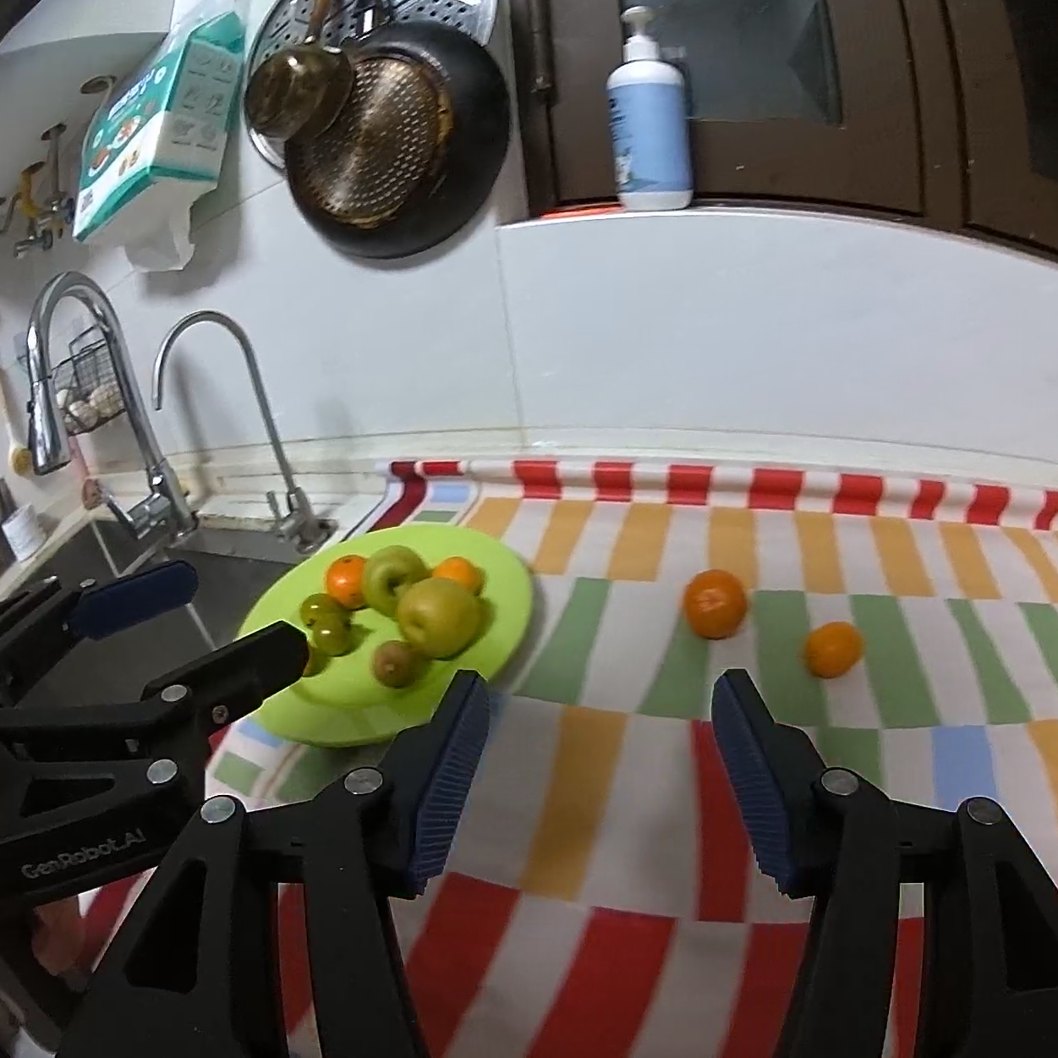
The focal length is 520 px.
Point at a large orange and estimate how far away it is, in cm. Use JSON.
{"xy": [717, 598], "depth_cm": 30.1}
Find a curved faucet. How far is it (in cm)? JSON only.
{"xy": [298, 525], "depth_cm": 45.5}
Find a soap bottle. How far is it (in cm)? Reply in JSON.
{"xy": [646, 185], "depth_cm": 33.9}
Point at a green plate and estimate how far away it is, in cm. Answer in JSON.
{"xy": [341, 704], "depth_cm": 27.4}
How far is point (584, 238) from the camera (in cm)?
36.4
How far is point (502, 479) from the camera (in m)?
0.48
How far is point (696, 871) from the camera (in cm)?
19.4
